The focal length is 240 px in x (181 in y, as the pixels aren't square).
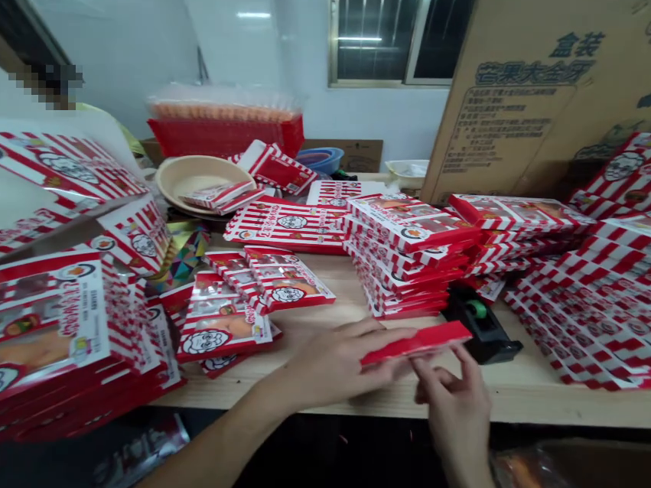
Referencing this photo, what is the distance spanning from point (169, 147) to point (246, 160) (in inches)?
11.15

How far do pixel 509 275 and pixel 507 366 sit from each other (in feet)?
0.774

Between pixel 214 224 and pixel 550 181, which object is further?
pixel 214 224

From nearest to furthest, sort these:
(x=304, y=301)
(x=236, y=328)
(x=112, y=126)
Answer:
(x=236, y=328), (x=304, y=301), (x=112, y=126)

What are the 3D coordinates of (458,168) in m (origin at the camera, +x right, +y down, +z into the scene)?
(0.261, -0.199, 0.459)

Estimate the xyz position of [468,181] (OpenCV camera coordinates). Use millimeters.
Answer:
(297, -172, 485)

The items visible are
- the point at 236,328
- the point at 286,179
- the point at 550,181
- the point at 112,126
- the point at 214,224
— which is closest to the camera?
the point at 236,328

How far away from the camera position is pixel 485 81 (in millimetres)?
345

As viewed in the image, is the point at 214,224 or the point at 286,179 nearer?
the point at 214,224

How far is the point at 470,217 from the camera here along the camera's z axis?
15.37 inches

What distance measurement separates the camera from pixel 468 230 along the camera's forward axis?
0.350 meters

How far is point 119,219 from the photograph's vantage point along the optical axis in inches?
16.79

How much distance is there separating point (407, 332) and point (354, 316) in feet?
0.826

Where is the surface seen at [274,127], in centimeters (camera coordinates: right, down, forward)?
(-15.9, -48.8, 74.7)

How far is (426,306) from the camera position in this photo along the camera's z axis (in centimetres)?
45.7

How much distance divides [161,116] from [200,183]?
0.312 meters

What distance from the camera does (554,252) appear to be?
42.6 centimetres

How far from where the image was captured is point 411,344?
238mm

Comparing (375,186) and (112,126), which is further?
(112,126)

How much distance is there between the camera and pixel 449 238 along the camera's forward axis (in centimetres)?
34.3

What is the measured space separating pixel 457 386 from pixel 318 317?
0.874 feet

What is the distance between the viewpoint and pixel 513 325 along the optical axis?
0.462 m

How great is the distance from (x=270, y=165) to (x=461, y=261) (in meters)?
0.660
